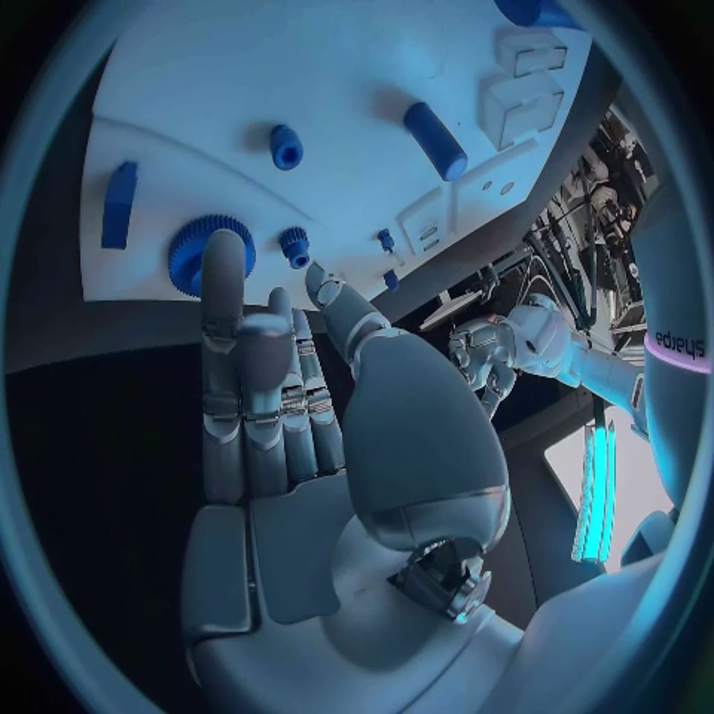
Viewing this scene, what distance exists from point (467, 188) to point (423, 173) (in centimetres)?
6.6

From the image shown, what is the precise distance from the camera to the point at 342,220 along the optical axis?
152mm

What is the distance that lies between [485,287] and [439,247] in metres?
1.291

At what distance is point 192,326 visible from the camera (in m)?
0.179

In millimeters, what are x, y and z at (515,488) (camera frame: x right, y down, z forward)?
(1745, 1126, 1521)

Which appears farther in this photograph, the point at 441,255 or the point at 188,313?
the point at 441,255

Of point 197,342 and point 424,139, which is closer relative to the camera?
point 424,139

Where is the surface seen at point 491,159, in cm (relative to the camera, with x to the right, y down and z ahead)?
(13.8, -15.4, 13.0)

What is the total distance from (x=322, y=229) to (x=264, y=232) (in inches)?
1.92

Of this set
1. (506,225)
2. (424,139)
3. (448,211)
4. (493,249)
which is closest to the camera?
(424,139)

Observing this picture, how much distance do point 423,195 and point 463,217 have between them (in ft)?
0.323

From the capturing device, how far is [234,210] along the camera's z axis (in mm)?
96

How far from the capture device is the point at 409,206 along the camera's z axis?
169mm

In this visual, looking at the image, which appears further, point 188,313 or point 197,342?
point 197,342

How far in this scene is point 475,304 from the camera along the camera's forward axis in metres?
1.464

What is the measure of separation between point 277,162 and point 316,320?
0.971 ft

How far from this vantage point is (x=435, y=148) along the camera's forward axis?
0.233ft

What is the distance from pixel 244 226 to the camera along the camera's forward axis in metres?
0.109

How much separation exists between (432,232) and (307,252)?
16.4 cm

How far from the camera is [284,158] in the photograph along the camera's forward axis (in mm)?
64

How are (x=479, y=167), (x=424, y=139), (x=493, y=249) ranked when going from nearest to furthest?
(x=424, y=139)
(x=479, y=167)
(x=493, y=249)

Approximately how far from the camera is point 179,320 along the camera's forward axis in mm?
157

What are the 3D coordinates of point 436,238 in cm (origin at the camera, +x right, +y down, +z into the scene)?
(11.5, -12.7, 23.8)
